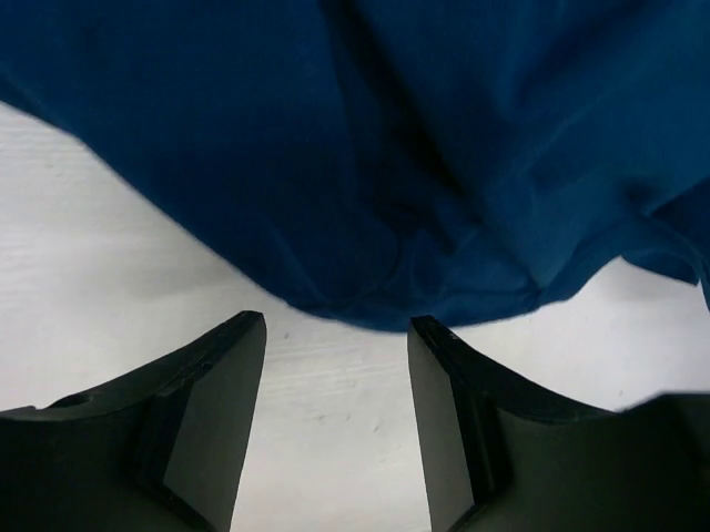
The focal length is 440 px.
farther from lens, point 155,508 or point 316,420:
Point 316,420.
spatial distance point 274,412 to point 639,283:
23.1 cm.
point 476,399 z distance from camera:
7.8 cm.
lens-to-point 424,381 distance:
12.5 cm.
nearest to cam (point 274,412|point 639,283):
Point 274,412.
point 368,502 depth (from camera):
26.5 cm.
